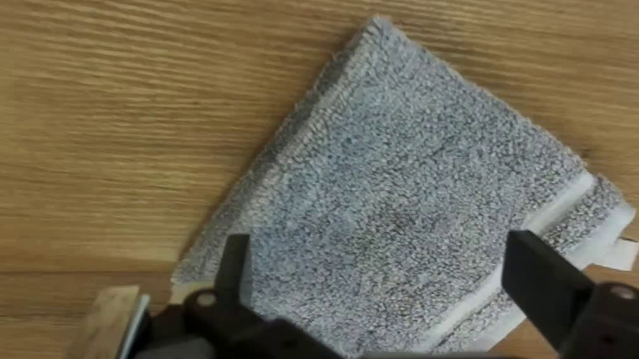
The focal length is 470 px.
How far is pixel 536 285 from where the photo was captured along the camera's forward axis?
143 mm

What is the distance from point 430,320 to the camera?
26.7 centimetres

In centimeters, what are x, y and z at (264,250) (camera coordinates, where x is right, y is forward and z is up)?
(-2.8, 23.8, -3.7)

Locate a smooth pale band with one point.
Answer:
(560, 206)

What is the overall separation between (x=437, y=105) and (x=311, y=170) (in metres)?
0.065

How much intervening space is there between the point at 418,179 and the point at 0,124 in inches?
7.99

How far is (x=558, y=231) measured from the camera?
24.8 cm

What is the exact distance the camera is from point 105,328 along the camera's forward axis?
0.102 m

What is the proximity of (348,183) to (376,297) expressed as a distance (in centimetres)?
7.3

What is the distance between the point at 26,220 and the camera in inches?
9.44

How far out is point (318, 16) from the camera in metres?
0.217

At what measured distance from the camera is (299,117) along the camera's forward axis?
22.4 cm

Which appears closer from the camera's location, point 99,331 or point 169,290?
point 99,331

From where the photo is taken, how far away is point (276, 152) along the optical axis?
0.227 meters

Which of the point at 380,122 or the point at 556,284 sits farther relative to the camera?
the point at 380,122

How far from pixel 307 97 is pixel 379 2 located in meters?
0.053

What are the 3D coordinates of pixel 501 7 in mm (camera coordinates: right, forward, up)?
(84, 225, 80)

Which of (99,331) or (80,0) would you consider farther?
(80,0)
